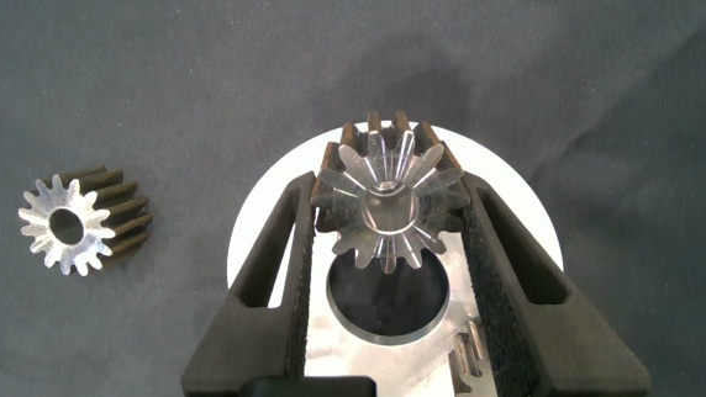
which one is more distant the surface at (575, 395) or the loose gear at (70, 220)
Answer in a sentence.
In this photo, of the surface at (575, 395) and the loose gear at (70, 220), the more distant one is the loose gear at (70, 220).
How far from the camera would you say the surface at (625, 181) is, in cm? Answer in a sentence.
The range from the camera to the surface at (625, 181) is 15.1 centimetres.
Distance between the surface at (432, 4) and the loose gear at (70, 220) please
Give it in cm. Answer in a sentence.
The distance of the surface at (432, 4) from the loose gear at (70, 220) is about 16.4 centimetres.
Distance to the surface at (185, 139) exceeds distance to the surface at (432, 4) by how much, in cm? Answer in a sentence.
Relative to the surface at (432, 4), the surface at (185, 139) is further back by 2.3 centimetres.
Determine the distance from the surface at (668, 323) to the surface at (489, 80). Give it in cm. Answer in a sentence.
Measured in 3D, the distance from the surface at (668, 323) to the surface at (489, 80) is 12.1 centimetres.
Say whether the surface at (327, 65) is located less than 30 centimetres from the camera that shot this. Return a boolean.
true
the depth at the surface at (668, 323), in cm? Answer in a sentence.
From where the picture was taken, the surface at (668, 323) is about 16.0 centimetres away.
